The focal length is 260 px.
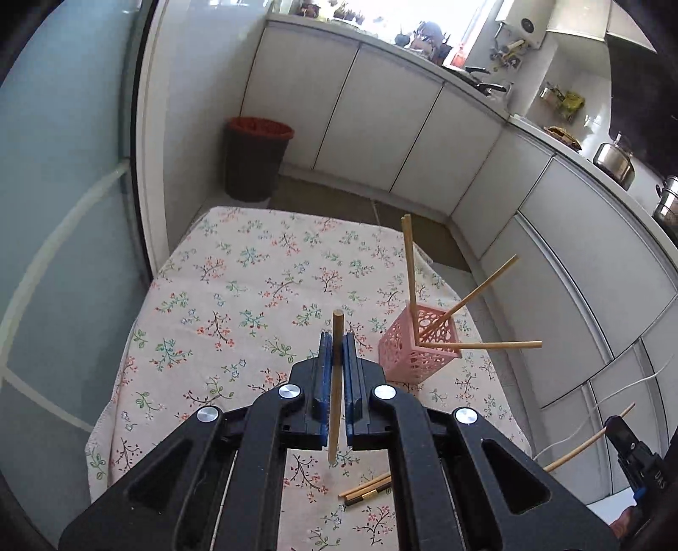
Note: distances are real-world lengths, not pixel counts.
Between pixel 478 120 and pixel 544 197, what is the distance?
49.8 centimetres

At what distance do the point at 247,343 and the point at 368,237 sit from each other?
1.162ft

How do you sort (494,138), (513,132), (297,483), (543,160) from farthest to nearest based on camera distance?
(494,138) > (513,132) > (543,160) > (297,483)

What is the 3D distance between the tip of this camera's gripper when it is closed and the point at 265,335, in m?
0.238

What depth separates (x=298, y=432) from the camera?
6.9cm

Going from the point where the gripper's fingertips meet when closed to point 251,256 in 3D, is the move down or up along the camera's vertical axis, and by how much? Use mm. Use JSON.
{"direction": "up", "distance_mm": 71}

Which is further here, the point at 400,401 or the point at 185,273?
the point at 185,273

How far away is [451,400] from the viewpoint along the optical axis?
0.359 m

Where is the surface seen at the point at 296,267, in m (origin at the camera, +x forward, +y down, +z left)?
(0.448, -0.016, 0.074)

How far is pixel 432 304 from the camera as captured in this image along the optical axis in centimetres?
50.8

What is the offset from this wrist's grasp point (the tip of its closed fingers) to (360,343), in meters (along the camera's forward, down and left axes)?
(0.255, 0.066, -0.032)

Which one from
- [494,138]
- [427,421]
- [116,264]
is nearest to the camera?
[427,421]

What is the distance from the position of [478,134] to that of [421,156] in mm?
323

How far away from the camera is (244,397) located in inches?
10.74

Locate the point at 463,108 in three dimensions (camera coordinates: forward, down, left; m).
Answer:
(0.914, -0.771, -0.570)

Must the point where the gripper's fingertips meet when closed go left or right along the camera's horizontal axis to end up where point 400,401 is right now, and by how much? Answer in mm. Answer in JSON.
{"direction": "right", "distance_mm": 20}

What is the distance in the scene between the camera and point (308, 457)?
9.71 inches

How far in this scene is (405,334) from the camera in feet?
1.008

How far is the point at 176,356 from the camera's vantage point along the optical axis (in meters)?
0.271

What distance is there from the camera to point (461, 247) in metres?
1.273

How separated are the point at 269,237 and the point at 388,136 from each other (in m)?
0.873

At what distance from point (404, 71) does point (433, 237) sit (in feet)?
2.712

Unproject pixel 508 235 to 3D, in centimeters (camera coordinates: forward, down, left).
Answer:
(92.9, -17.8, -71.7)

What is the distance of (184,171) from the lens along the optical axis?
23.23 inches

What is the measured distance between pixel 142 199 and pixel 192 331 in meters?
0.189

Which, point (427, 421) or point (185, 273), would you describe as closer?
point (427, 421)

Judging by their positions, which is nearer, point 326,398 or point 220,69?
point 326,398
